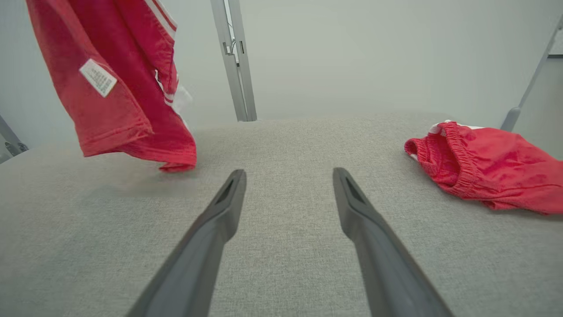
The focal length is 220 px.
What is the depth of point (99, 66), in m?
0.187
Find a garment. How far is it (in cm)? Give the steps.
Pixel: (114, 32)
Endpoints: (57, 92), (176, 73)
Size in the image = sqrt((176 - 57)**2 + (92 - 73)**2) = 121 px
Physical size ~ 12.0 cm
Distance from the camera = focal length * physical size / size in the image = 220 * 12.0 / 121 = 21.8 cm
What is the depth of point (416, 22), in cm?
62.2
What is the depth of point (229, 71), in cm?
71.0
